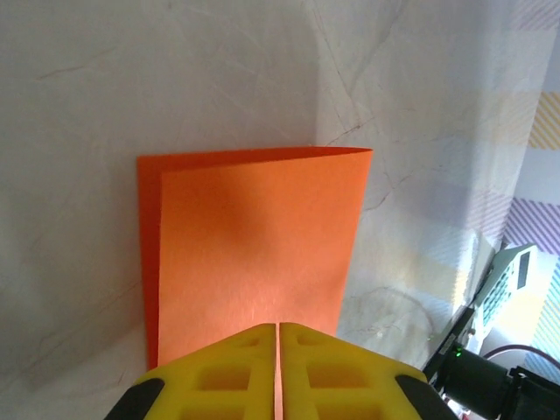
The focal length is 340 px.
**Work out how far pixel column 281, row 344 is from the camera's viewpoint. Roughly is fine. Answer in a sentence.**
The depth of pixel column 281, row 344 is 8 centimeters.

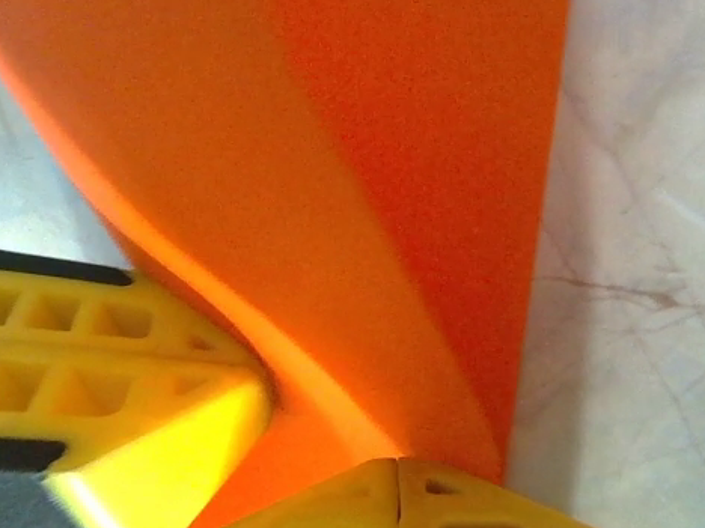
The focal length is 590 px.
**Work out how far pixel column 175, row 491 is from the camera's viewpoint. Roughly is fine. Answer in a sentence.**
The depth of pixel column 175, row 491 is 10 centimeters.

